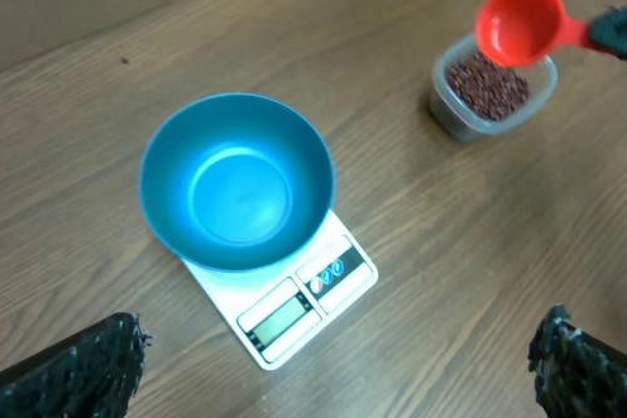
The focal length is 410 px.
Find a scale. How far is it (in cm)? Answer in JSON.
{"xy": [281, 302], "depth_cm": 40.8}
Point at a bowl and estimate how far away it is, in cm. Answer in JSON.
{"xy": [238, 177], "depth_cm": 42.1}
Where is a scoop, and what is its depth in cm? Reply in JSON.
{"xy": [525, 25], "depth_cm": 32.2}
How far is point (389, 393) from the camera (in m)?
0.419
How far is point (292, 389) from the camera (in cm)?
40.3
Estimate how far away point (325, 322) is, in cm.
41.6
